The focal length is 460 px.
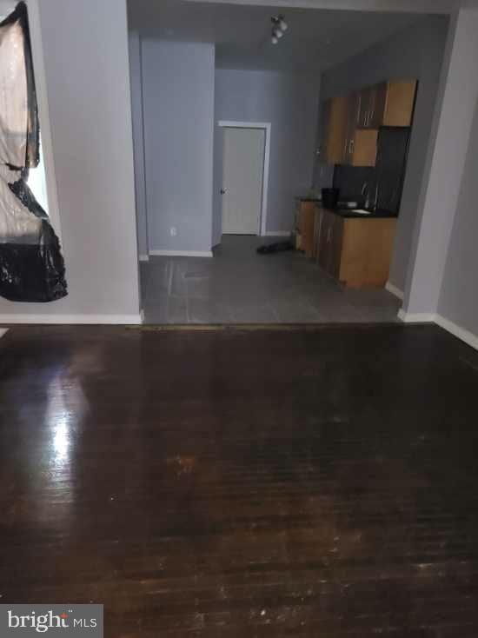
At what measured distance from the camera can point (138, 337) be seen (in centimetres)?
372

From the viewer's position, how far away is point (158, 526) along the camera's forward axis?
1.88 metres

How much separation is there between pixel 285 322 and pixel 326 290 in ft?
3.87

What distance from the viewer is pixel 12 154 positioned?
340cm

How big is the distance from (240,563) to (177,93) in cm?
567

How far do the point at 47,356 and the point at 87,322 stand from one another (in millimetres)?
653

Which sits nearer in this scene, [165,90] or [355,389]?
[355,389]

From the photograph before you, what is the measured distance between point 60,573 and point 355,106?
5591mm

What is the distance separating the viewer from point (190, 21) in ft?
15.5

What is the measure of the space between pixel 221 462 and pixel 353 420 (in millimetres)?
889

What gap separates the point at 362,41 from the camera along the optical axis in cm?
527

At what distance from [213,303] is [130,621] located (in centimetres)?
327

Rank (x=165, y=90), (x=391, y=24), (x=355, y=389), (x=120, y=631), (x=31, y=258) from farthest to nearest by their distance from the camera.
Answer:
1. (x=165, y=90)
2. (x=391, y=24)
3. (x=31, y=258)
4. (x=355, y=389)
5. (x=120, y=631)

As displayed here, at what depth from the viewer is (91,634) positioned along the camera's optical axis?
57.6 inches

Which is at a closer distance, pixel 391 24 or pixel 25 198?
pixel 25 198

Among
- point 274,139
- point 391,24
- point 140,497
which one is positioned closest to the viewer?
point 140,497

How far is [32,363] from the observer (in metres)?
3.22

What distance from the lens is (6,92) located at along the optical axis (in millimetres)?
3279

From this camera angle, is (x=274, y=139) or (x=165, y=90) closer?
(x=165, y=90)

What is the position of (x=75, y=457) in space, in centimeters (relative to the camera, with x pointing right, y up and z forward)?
(-82, -69, 228)

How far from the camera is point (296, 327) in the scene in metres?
4.07

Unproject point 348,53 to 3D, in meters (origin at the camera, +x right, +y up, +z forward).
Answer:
(1.44, 3.47, 5.96)

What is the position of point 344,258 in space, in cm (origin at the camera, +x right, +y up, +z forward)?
(120, 69, 518)
